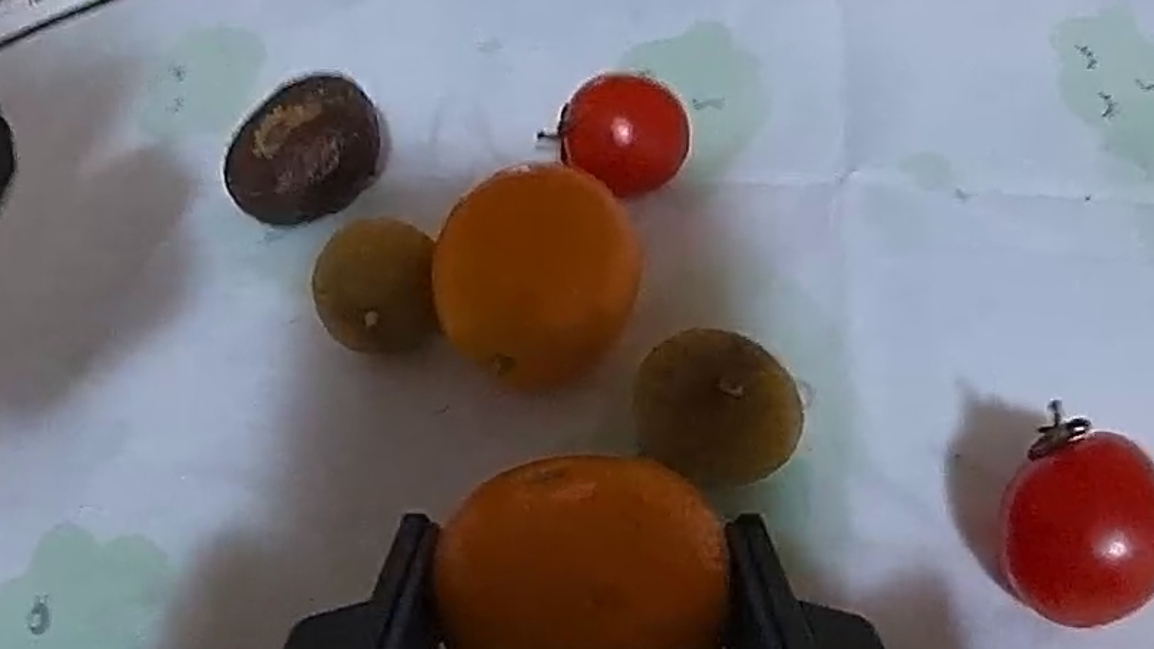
To swap the red tomato @ x=1084, y=510 and the orange fruit @ x=580, y=574, which way should someone at the camera slide the red tomato @ x=1084, y=510, right or left?
left
From the camera's view, which side of the red tomato @ x=1084, y=510 should I push, left or right, to slide it away from the brownish fruit @ x=715, y=406?
left
